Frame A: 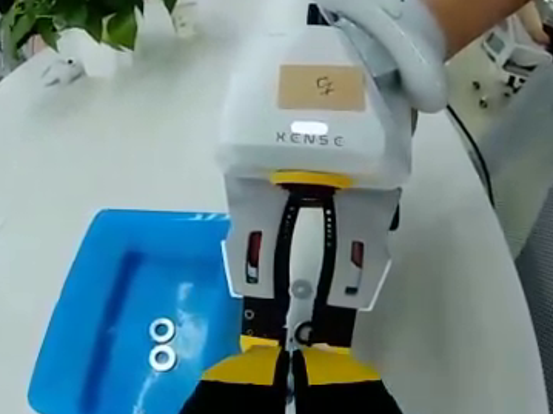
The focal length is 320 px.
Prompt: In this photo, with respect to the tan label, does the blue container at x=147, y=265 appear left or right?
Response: Left

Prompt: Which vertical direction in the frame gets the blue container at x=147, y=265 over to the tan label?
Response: Up

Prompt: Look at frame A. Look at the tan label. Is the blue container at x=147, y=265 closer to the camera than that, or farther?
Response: Farther

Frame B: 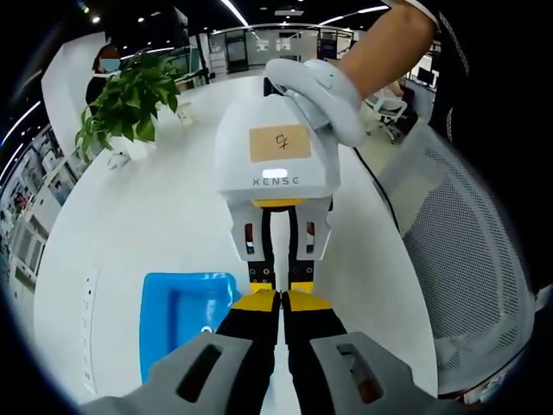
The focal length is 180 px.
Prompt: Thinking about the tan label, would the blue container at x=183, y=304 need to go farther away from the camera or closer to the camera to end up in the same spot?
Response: Closer

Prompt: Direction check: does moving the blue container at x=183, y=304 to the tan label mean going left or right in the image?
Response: Right

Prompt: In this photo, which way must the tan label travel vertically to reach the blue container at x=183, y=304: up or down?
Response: Down

